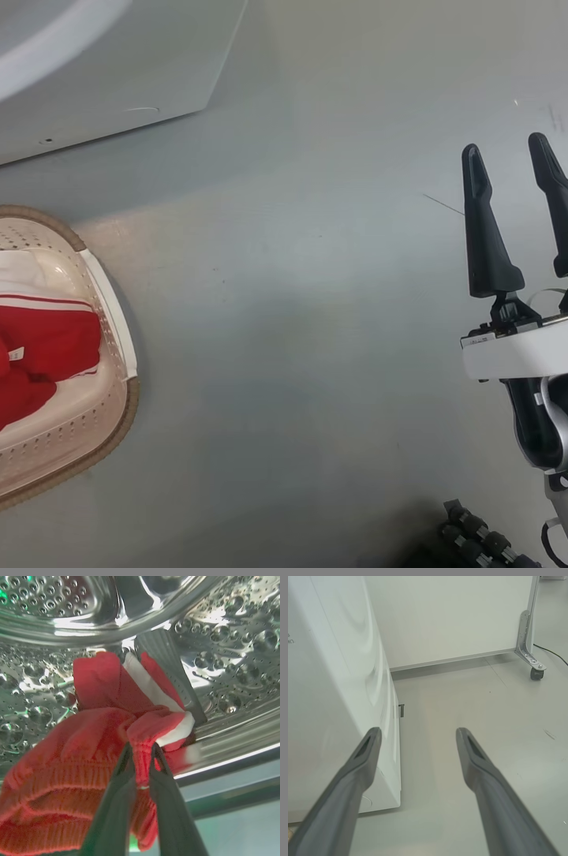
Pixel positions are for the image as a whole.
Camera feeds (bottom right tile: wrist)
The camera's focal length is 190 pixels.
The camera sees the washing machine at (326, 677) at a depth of 21.2 cm.
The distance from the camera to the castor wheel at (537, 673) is 80.3 cm.
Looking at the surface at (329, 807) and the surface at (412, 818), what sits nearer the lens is the surface at (329, 807).
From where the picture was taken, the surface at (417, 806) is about 46.5 cm away.
